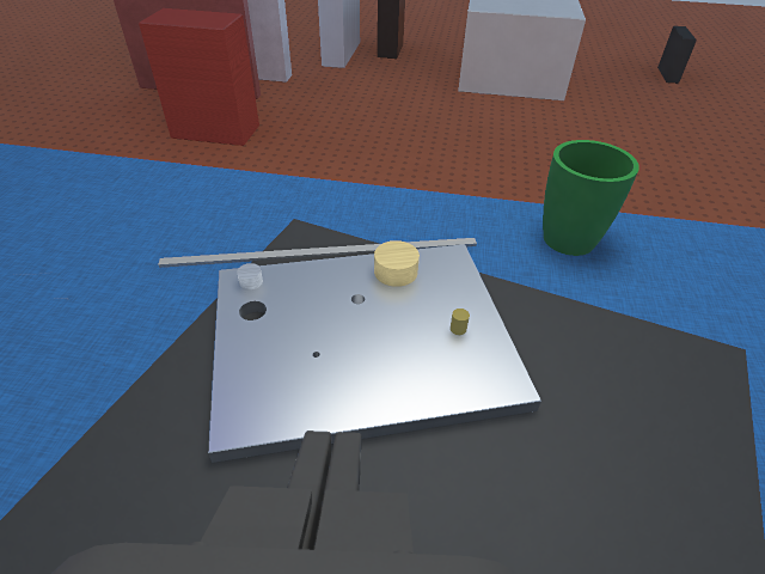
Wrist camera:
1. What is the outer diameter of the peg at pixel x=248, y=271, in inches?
0.7in
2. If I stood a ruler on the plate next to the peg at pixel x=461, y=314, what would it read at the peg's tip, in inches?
0.6in
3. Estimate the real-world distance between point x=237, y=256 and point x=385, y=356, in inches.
6.9in
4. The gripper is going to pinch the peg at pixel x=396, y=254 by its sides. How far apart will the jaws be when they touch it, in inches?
1.4in
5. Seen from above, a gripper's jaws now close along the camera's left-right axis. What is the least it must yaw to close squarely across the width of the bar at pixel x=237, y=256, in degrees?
82°
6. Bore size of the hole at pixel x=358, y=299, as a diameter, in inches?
0.4in
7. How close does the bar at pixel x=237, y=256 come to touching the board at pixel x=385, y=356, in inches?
0.4in
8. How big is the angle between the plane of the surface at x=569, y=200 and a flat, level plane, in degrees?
87°
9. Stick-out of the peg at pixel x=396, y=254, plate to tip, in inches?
0.7in
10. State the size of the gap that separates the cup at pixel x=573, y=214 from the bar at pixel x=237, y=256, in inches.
2.5in
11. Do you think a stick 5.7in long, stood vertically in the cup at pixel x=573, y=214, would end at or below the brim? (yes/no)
no
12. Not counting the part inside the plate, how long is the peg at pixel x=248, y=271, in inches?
0.5in
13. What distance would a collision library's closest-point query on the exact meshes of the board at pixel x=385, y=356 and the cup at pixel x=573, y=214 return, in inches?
3.0in
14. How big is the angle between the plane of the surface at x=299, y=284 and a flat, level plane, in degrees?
0°
